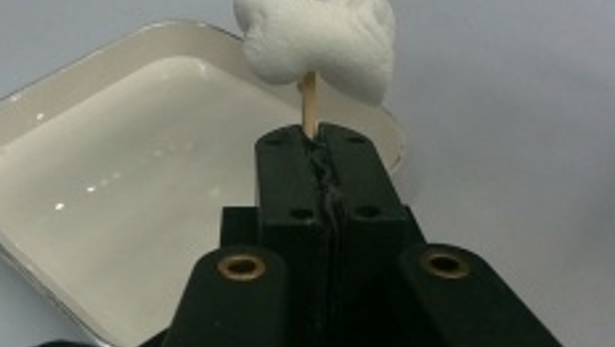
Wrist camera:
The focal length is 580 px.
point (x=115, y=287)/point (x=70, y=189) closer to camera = point (x=115, y=287)
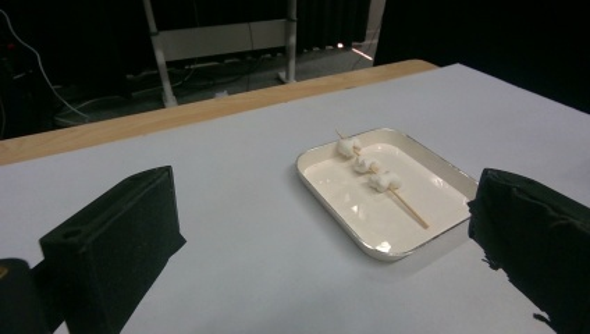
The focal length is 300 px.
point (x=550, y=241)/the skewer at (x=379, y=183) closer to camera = point (x=550, y=241)
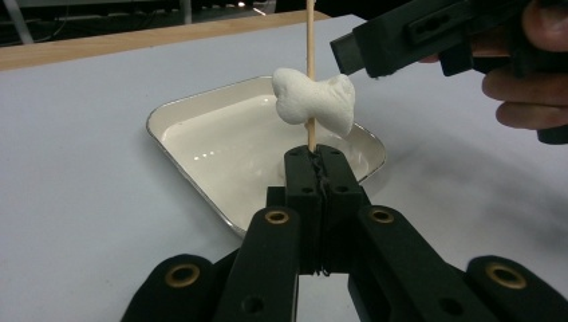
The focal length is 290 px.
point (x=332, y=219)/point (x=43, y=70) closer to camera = point (x=332, y=219)
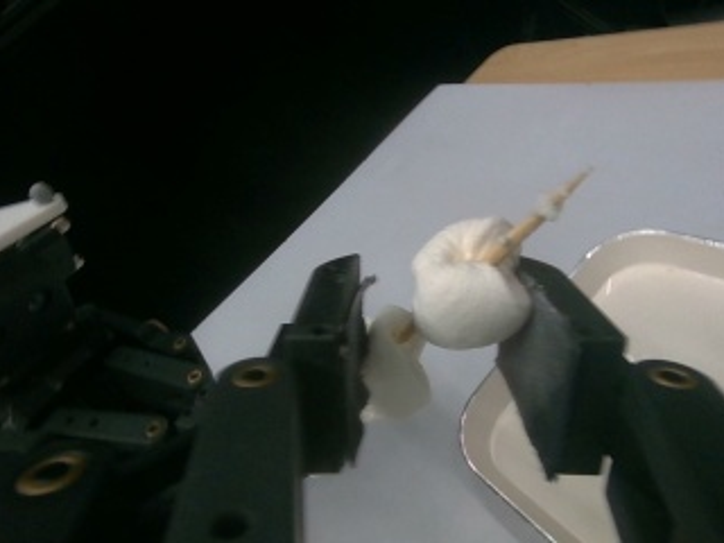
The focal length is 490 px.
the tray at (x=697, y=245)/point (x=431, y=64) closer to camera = the tray at (x=697, y=245)
